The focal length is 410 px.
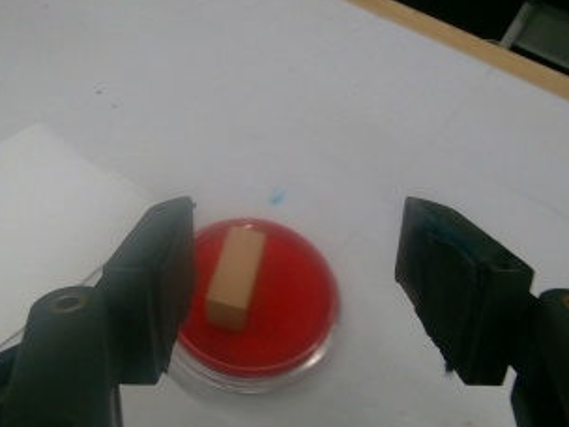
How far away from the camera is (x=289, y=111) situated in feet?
0.934

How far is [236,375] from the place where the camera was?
152mm

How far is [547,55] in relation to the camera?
4.683ft

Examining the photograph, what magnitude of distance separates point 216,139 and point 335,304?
131 millimetres

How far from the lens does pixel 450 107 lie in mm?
322

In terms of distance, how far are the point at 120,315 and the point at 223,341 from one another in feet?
0.309

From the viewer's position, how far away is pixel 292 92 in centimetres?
30.0

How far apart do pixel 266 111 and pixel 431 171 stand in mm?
117

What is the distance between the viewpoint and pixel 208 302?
14.7cm

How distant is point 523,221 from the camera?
25.4 centimetres

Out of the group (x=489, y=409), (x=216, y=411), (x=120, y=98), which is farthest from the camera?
(x=120, y=98)

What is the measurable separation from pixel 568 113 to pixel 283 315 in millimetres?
318

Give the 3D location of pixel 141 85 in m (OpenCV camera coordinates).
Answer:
(-0.100, -0.089, 0.278)

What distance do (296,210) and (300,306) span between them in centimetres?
6.7

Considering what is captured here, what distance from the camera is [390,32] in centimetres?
39.0

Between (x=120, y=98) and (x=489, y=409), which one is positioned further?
(x=120, y=98)

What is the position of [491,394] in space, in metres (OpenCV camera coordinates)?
(0.090, 0.079, 0.180)

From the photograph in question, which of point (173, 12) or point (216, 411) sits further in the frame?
point (173, 12)

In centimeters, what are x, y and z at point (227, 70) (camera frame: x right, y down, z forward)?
(-4.3, -10.8, 30.5)

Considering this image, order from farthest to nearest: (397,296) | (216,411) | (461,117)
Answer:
1. (461,117)
2. (397,296)
3. (216,411)

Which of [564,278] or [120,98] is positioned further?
[120,98]

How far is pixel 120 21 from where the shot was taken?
327mm

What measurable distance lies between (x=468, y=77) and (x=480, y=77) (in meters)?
0.012
